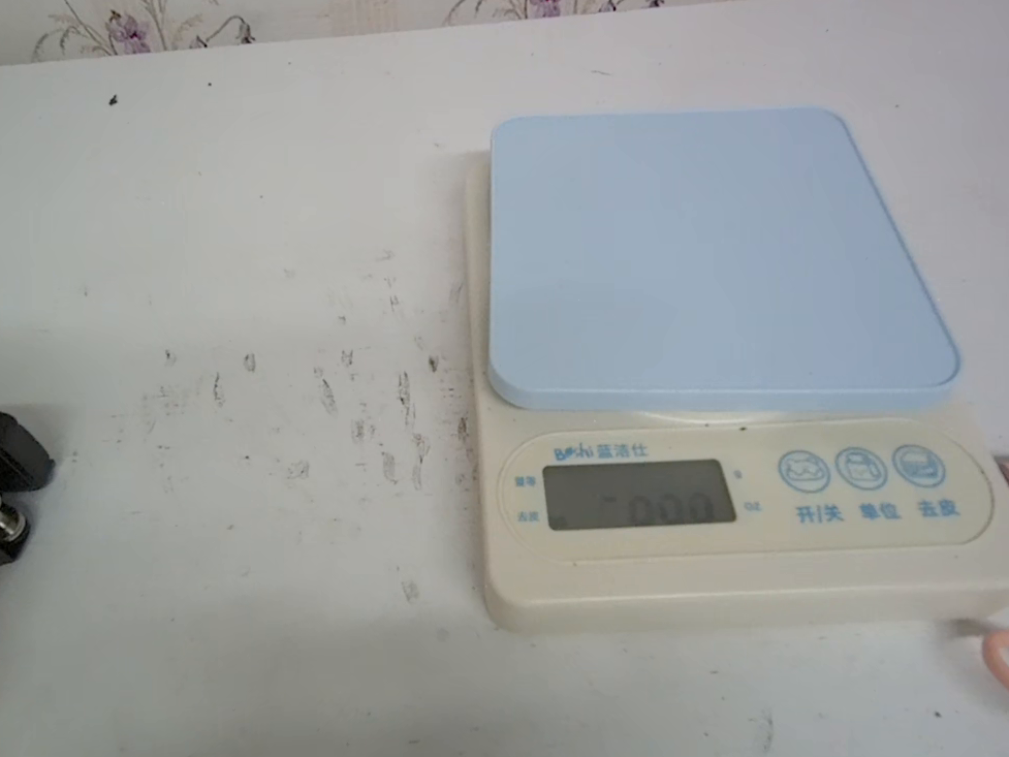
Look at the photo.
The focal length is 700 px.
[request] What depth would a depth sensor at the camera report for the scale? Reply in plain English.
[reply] The depth of the scale is 17.9 centimeters.
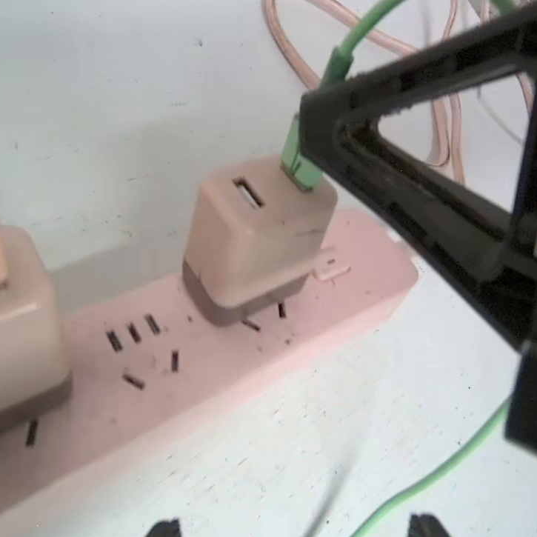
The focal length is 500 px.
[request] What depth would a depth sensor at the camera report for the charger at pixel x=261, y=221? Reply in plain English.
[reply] The depth of the charger at pixel x=261, y=221 is 15.5 centimeters.
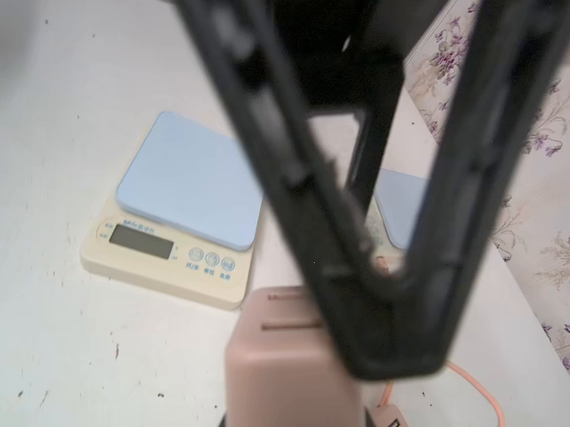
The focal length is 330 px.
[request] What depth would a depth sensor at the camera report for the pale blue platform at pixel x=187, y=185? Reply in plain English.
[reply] The depth of the pale blue platform at pixel x=187, y=185 is 31.8 centimeters.
